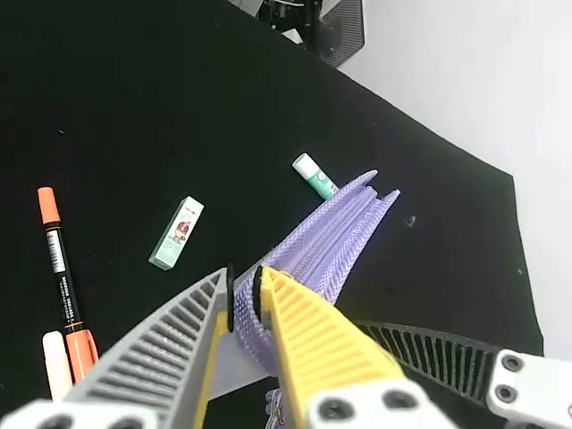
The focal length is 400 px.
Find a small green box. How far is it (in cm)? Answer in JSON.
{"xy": [178, 232], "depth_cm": 33.5}
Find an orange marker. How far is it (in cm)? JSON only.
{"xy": [62, 278], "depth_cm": 28.0}
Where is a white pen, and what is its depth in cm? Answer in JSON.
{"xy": [54, 357], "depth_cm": 26.0}
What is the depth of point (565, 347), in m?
0.589
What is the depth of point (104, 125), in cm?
33.7
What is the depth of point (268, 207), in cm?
39.8
